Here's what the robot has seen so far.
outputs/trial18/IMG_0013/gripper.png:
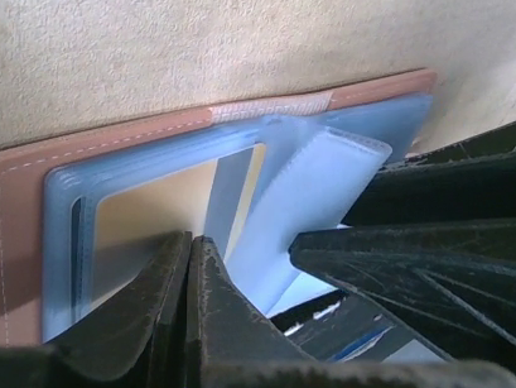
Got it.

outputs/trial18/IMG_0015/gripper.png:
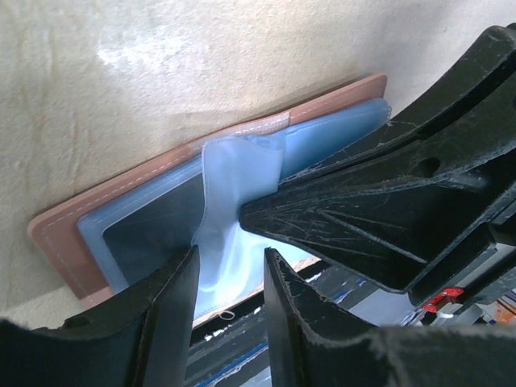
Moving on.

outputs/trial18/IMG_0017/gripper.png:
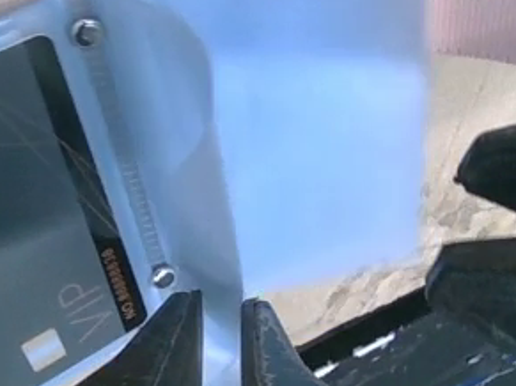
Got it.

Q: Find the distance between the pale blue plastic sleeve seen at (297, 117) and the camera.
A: 7.3 inches
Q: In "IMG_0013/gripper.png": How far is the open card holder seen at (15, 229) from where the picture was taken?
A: 4.7 inches
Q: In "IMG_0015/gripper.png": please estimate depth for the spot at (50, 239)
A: 4.3 inches
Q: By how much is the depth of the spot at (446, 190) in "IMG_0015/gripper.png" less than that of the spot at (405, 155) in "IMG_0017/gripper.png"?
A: 3.5 inches
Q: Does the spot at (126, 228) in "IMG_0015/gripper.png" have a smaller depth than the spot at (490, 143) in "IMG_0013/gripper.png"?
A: yes
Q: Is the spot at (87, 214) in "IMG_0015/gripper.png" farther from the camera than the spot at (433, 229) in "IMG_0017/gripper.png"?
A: no
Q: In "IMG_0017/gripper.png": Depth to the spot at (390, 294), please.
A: 10.6 inches
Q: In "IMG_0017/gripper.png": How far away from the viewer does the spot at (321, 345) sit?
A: 10.4 inches
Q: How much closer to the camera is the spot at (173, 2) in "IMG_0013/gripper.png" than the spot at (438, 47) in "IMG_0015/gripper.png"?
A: 3.4 inches
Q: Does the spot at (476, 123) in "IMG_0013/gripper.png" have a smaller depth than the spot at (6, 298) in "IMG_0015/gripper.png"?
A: no
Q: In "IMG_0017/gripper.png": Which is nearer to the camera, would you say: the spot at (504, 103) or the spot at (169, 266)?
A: the spot at (169, 266)
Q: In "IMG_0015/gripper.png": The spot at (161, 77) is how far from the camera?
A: 4.1 inches
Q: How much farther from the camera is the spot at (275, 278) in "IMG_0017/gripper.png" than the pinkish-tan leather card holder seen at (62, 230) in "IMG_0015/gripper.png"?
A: 3.9 inches
